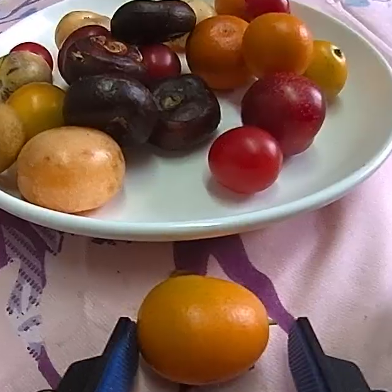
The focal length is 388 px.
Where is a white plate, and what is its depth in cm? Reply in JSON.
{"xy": [370, 158], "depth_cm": 14.8}
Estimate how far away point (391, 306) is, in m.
0.142
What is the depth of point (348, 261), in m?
0.155
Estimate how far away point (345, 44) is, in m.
0.227
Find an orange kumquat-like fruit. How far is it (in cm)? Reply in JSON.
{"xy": [203, 328], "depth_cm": 10.6}
